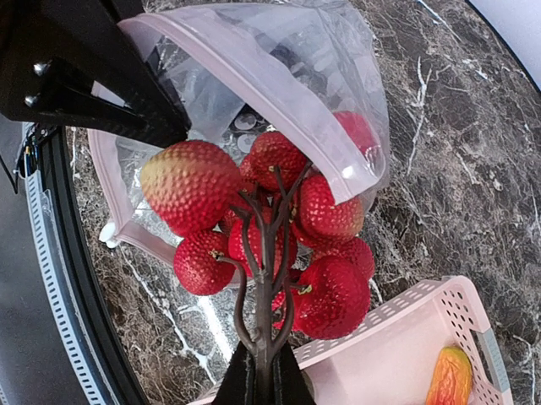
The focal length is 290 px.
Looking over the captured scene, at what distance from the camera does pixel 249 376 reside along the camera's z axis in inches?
2.75

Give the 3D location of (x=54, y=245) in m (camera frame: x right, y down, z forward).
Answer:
(-0.333, 0.067, 0.379)

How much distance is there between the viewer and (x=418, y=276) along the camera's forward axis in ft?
0.923

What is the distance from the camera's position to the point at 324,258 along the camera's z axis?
0.405 ft

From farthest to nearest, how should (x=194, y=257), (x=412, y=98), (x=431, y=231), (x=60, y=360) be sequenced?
(x=60, y=360), (x=412, y=98), (x=431, y=231), (x=194, y=257)

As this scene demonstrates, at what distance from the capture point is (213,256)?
0.124 meters

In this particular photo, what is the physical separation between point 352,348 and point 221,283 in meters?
0.226

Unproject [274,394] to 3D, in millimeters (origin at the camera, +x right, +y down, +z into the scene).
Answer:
(3, 50, 64)

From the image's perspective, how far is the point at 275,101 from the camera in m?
0.081

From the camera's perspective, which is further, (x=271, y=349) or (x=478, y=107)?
(x=478, y=107)

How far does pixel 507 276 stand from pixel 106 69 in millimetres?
411

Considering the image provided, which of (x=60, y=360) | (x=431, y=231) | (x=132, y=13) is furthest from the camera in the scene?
(x=60, y=360)

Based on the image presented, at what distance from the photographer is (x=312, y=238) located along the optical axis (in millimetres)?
124

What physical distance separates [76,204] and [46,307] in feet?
0.618

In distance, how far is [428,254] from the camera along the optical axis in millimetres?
283

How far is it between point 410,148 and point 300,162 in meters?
0.241

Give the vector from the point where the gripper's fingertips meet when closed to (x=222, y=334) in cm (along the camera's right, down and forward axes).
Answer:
(-4.7, 10.1, 21.8)

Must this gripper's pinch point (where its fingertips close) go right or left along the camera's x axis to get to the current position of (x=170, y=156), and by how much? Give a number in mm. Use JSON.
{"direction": "left", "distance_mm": 33}

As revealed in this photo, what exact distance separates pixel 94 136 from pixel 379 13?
1.358 feet

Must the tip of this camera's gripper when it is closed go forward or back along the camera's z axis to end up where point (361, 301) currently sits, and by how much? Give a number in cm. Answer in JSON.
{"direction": "forward", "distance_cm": 1.9}

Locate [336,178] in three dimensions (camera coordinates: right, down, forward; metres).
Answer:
(0.025, -0.008, 0.095)

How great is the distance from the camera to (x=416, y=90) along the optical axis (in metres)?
0.311

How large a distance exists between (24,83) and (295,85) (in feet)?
0.302

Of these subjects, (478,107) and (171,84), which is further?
(478,107)

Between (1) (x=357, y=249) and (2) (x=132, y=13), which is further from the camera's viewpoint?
(1) (x=357, y=249)

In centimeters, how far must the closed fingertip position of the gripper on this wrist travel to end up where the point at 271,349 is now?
1.9

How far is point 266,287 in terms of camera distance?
0.094 meters
